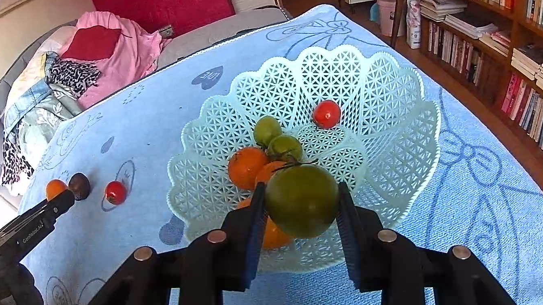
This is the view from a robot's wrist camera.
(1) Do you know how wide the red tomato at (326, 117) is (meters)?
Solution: 0.028 m or so.
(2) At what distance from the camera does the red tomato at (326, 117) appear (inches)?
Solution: Somewhere near 9.1 in.
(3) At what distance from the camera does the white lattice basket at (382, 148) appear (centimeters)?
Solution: Approximately 19.9 cm.
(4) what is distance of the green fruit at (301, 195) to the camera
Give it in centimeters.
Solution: The green fruit at (301, 195) sits about 9.9 cm away.
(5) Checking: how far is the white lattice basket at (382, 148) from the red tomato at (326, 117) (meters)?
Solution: About 0.061 m, straight-line.
